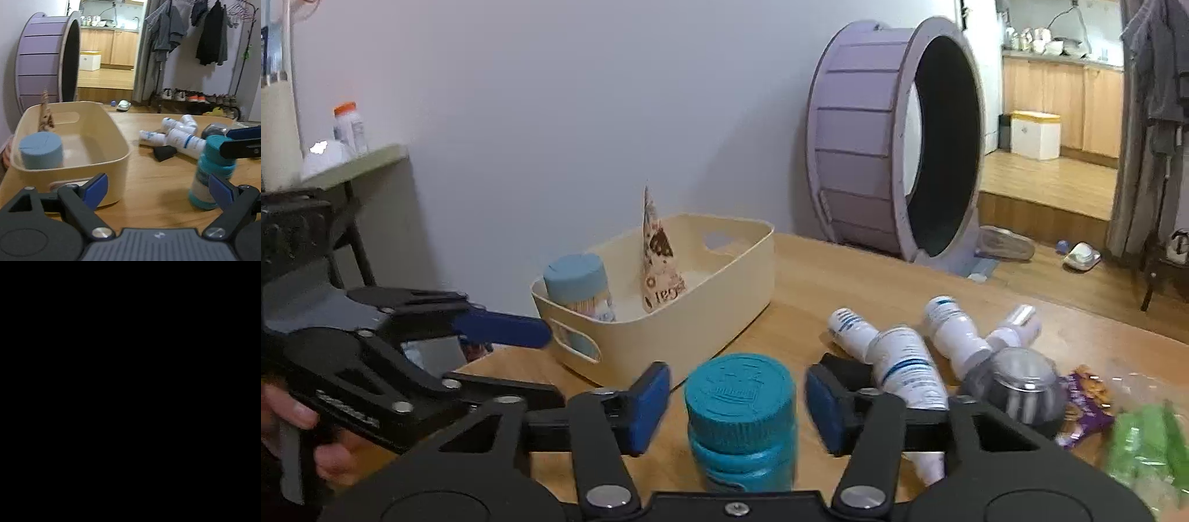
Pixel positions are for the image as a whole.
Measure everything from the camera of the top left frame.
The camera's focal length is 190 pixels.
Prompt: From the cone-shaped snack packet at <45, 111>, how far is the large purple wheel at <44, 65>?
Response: About 0.813 meters, straight-line.

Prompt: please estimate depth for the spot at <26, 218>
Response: Looks like 0.064 meters.

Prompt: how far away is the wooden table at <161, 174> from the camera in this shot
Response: Around 0.294 meters.

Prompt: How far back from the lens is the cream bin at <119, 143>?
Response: The depth is 0.259 meters.

